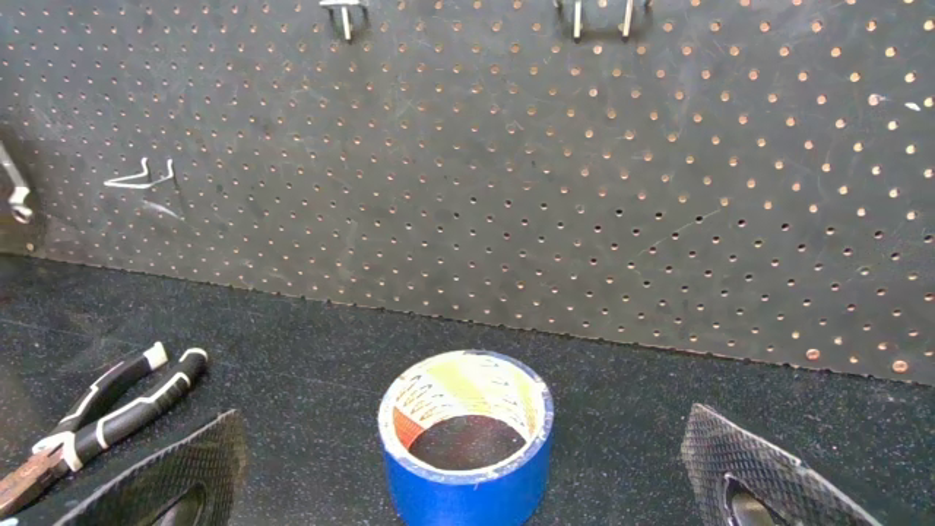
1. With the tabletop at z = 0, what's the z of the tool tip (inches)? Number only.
6.3
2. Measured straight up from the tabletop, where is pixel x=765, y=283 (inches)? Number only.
2.5
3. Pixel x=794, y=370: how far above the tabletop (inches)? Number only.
0.0
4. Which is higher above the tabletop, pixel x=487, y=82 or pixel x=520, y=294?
pixel x=487, y=82
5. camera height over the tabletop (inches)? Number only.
9.3
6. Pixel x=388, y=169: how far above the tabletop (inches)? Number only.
4.8
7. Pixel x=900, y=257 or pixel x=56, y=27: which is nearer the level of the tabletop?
pixel x=900, y=257
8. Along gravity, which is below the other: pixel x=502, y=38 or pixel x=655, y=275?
pixel x=655, y=275
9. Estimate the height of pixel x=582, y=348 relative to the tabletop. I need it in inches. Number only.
0.0
